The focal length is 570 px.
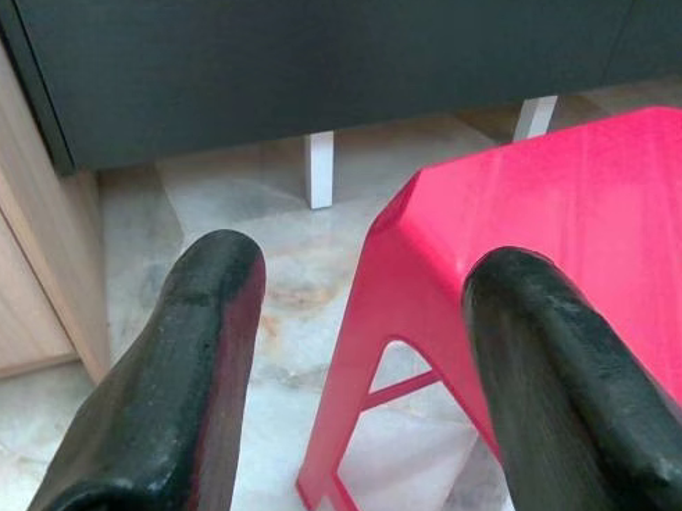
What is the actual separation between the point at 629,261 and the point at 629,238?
1.7cm

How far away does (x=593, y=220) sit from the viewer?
28.3cm

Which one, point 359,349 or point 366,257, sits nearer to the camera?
point 366,257

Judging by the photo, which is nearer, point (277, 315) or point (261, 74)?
point (261, 74)

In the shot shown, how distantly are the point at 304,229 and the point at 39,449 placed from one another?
1.563ft

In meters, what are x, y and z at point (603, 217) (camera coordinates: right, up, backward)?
(0.131, 0.019, -0.285)

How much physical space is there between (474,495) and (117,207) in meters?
0.693

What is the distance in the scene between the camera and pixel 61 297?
0.562m

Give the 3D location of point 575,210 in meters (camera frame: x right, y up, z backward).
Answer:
(0.119, 0.023, -0.288)

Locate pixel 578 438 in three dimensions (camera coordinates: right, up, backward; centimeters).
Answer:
(2.7, -2.0, -6.4)

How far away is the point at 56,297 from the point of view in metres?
0.558

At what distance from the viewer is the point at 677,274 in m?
0.259

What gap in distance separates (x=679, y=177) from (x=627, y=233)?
0.070 metres

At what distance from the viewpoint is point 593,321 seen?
7.4 cm

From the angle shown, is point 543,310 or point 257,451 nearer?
point 543,310

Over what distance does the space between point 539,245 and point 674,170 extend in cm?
11.5

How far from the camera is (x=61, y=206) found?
635 millimetres

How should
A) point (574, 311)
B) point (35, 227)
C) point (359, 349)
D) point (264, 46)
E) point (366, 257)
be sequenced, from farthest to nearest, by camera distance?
1. point (264, 46)
2. point (35, 227)
3. point (359, 349)
4. point (366, 257)
5. point (574, 311)

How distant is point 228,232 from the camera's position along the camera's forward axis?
0.333 feet

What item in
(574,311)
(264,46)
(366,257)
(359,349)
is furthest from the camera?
(264,46)

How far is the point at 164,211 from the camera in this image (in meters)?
0.925

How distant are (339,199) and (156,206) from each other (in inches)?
12.15

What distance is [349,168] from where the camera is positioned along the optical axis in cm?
101.5
